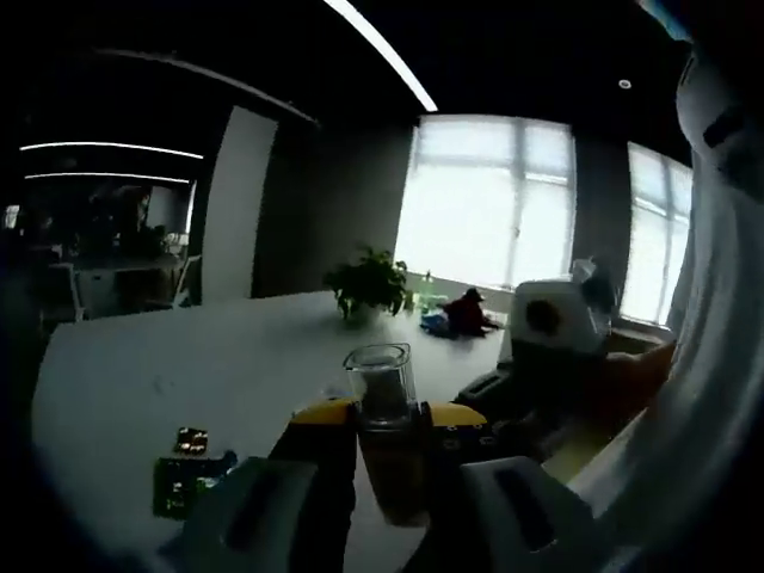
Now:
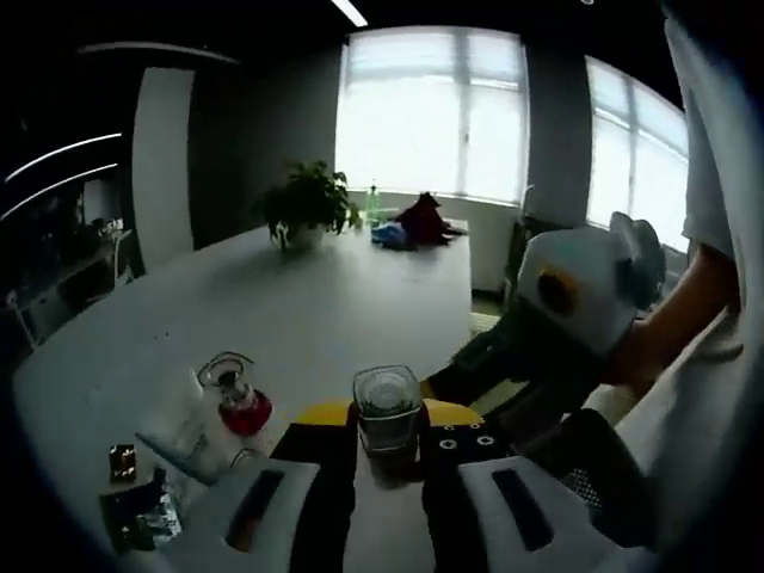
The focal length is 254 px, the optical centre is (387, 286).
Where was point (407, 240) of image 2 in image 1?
[450, 329]
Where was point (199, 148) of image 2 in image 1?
[272, 196]
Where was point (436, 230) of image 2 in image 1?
[476, 323]
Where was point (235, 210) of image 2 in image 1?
[297, 264]
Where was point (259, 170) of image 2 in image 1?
[326, 233]
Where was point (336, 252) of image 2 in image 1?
[388, 329]
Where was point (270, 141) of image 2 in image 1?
[340, 208]
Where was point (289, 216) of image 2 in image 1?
[354, 293]
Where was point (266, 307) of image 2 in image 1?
[330, 363]
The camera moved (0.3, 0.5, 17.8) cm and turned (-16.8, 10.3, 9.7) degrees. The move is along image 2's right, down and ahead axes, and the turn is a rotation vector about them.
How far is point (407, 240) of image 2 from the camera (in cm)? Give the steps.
Match in image 1: (450, 329)
Lens distortion: small
Without the rotation = (450, 329) rotated by (16.8, -10.3, -9.7) degrees = (403, 247)
Parallax in y = 247 - 240 = 7 px, too small to triangulate
Depth ~ 105.4 cm
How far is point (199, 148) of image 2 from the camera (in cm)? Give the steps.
Match in image 1: (272, 196)
Lens distortion: too large to triangulate
Depth ~ 235.3 cm
